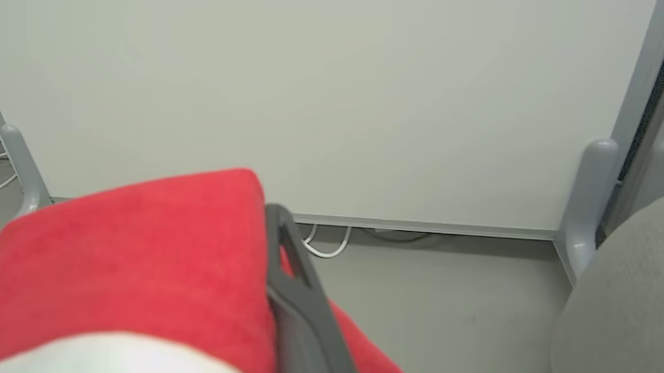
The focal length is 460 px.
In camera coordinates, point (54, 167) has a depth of 80cm.
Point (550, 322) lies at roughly 71cm from the camera.
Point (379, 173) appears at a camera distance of 72cm.
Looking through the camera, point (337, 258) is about 82cm away.
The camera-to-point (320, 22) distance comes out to 60cm.
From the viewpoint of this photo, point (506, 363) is 65cm away.
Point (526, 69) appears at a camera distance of 61cm.
